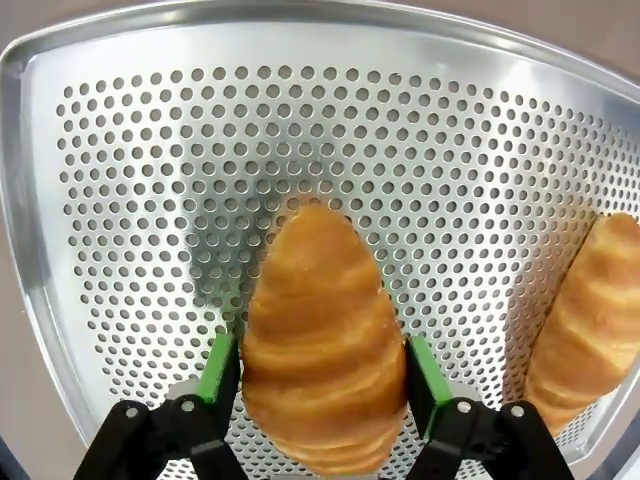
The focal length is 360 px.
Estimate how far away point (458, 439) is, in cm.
8.1
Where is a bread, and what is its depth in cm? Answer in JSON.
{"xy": [323, 352], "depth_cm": 11.6}
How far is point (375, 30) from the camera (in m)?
0.12
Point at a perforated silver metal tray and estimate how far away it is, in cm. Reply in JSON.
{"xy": [165, 127], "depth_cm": 12.2}
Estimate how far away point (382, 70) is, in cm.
12.2
